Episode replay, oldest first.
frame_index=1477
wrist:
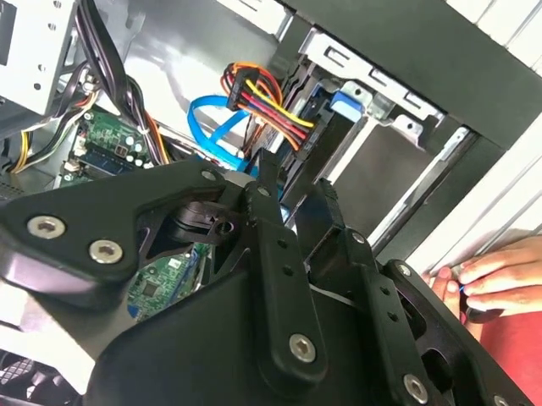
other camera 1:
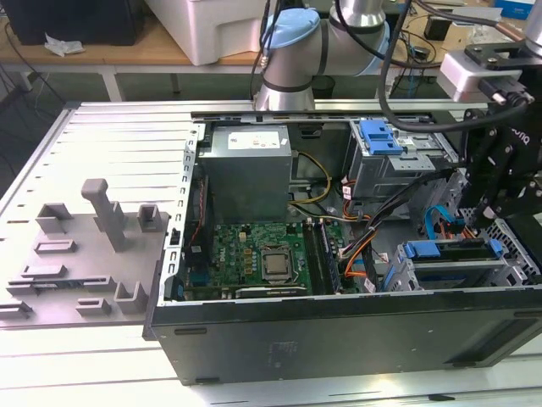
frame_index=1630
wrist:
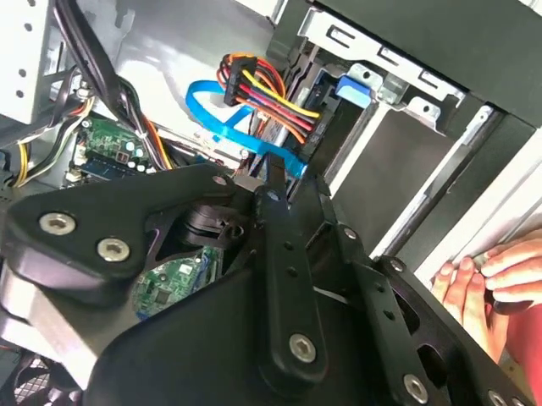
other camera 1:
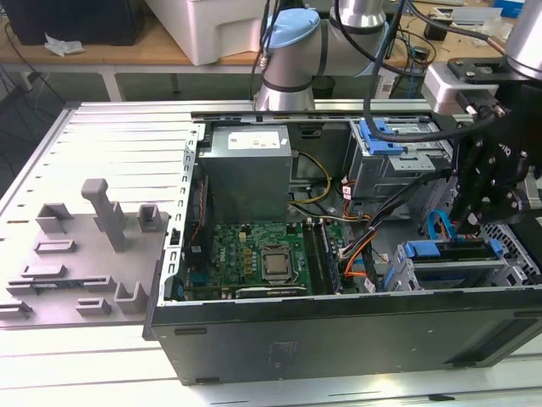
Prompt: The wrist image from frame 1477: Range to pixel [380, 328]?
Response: 8.0 cm or so.

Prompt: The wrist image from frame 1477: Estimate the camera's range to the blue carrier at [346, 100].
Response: Roughly 17.5 cm.

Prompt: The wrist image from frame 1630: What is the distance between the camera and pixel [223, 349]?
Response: That's 6.6 cm.

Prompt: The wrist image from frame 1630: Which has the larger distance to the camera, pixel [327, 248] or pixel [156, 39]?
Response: Pixel [156, 39] is the more distant one.

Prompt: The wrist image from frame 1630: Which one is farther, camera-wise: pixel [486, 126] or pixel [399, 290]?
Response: Looks like pixel [486, 126].

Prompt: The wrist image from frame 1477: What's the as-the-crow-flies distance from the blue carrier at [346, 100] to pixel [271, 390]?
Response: It's about 14.8 cm.

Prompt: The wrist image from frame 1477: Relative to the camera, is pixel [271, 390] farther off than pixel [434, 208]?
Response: no

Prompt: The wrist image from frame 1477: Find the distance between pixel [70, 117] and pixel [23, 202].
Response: It comes to 28.6 cm.

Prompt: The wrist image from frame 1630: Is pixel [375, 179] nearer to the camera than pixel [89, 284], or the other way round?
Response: Closer: pixel [89, 284]

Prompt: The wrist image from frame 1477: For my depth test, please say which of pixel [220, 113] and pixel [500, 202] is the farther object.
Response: Pixel [500, 202] is deeper.

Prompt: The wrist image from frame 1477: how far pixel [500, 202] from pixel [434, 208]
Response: Just about 27.3 cm.

